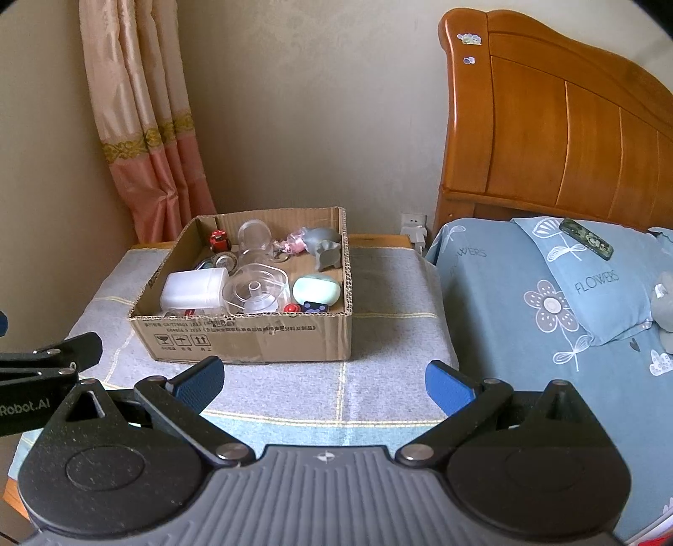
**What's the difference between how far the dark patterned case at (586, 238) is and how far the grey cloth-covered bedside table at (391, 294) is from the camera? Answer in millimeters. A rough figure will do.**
Around 126 millimetres, I think.

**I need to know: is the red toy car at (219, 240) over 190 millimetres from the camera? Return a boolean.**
True

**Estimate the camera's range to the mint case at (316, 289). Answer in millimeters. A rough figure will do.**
Around 388 millimetres.

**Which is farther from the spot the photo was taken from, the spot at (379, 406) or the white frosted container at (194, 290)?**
The white frosted container at (194, 290).

